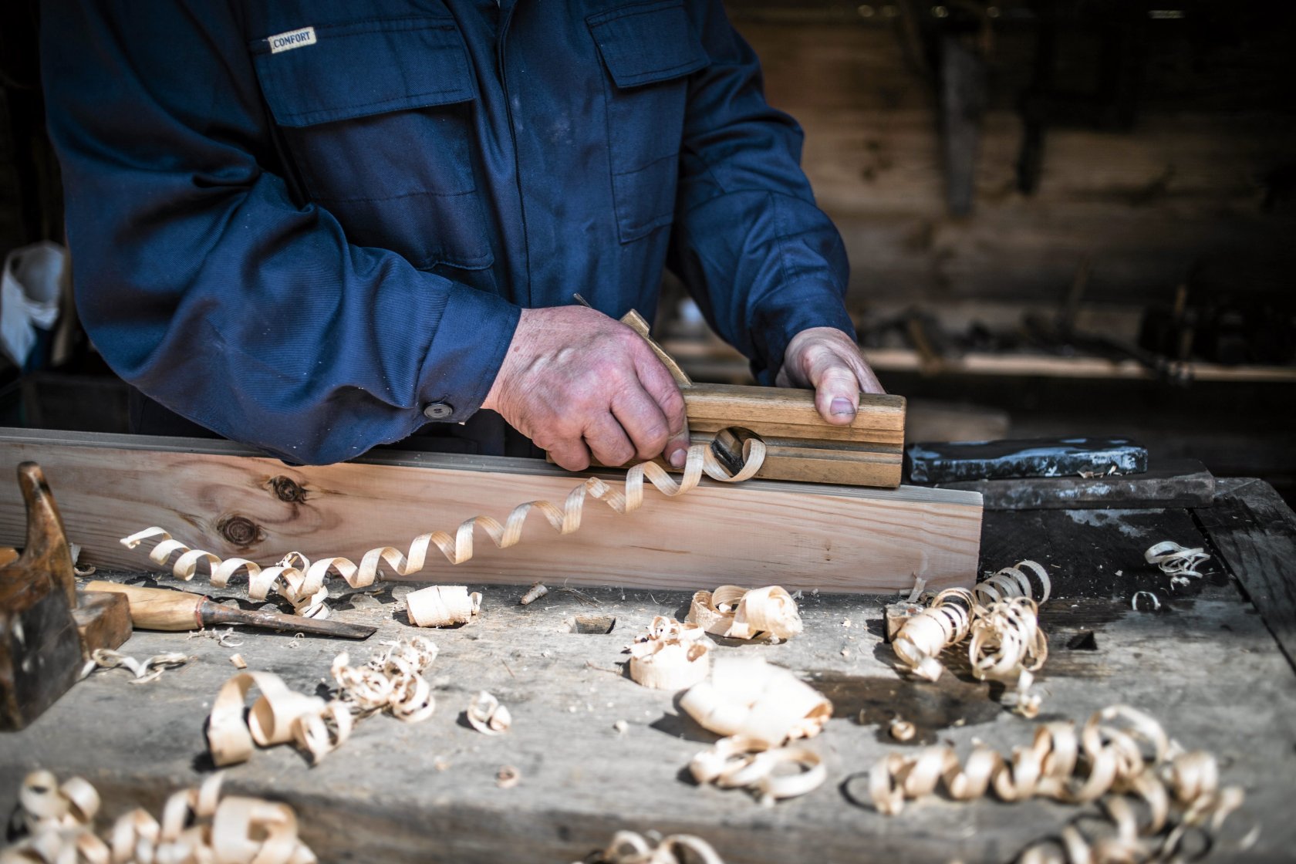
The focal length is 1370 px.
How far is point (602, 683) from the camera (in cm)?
77.1
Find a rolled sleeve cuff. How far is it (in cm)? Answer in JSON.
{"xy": [465, 354], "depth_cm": 83.9}
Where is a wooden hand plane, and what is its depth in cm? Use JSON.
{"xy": [789, 429], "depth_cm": 85.3}
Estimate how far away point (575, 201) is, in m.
0.977
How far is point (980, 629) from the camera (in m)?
0.785
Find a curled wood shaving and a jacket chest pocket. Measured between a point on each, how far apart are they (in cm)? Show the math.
Curled wood shaving: pixel (453, 547), depth ≈ 86.7 cm
Jacket chest pocket: pixel (384, 133), depth ≈ 90.1 cm
Offset across the image ≈ 27.5 cm
Depth offset = 90.1 − 86.7 = 3.4 cm
Total distance = √(offset across the image² + depth offset²) = √(27.5² + 3.4²) = 27.7 cm
